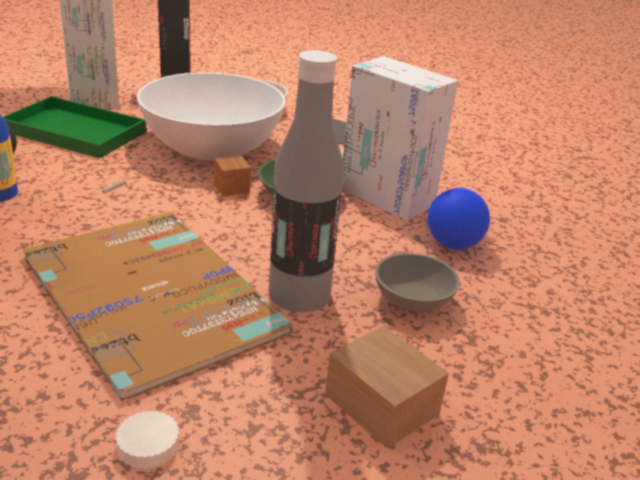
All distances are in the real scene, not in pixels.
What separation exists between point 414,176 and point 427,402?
0.32 meters

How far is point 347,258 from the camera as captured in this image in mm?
745

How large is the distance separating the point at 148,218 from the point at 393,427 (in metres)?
0.38

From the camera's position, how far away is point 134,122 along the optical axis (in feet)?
3.21

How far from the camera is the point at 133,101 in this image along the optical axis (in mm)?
1074

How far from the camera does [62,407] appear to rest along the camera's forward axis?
21.11 inches

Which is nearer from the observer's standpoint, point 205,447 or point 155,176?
point 205,447

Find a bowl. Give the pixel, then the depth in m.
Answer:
(416, 281), 0.708 m

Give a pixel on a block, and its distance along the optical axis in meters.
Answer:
[385, 385], 0.521 meters

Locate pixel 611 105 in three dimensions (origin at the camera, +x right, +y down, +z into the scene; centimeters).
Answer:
(50.3, -23.2, 123.1)

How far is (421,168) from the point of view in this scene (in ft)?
2.62

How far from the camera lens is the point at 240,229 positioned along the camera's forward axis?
77.9 cm

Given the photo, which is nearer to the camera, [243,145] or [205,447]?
[205,447]

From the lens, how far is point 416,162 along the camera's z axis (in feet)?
2.58

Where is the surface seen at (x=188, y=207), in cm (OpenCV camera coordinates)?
(-14.9, -3.7, 81.1)

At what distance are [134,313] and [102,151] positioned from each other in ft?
1.13

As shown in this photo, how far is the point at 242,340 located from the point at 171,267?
0.424ft

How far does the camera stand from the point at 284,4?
5.473 ft
